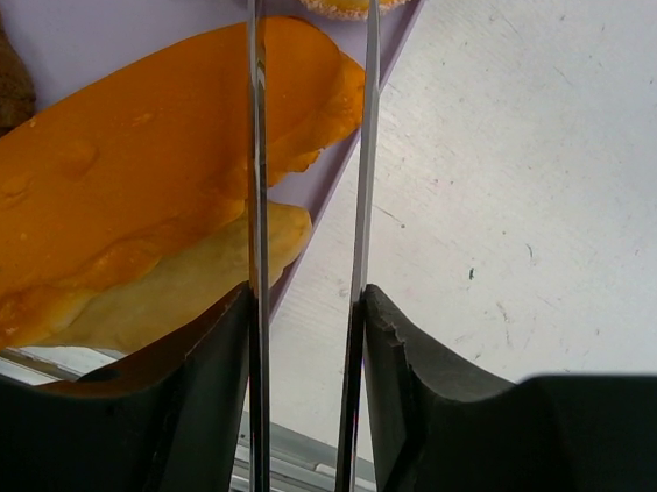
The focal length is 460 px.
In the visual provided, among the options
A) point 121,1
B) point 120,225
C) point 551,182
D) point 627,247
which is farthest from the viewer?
point 627,247

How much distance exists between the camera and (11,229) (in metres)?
0.174

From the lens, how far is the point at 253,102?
0.607 ft

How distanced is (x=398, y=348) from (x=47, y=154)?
170mm

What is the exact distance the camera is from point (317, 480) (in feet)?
1.091

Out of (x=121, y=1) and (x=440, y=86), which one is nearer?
(x=121, y=1)

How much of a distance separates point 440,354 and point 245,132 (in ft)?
0.418

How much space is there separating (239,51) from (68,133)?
0.260 feet

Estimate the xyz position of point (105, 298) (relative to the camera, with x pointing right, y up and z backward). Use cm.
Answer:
(-10.1, -2.4, -20.5)

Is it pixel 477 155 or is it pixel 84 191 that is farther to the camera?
pixel 477 155

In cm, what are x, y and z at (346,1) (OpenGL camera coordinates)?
(0.7, 10.2, -18.8)

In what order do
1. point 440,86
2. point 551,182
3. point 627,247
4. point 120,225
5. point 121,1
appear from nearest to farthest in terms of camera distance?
point 120,225, point 121,1, point 440,86, point 551,182, point 627,247

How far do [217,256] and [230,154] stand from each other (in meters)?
0.051

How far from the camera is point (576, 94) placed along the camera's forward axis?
291 mm

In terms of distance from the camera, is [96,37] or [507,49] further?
[507,49]

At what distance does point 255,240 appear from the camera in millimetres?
205

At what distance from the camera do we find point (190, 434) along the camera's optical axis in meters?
0.061

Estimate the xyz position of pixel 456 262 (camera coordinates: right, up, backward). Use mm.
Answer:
(84, -11, -302)

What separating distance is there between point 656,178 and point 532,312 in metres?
0.129

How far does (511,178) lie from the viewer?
29.6 centimetres

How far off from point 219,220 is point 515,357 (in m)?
0.253

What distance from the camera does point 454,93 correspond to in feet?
0.891

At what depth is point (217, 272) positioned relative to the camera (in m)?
0.209
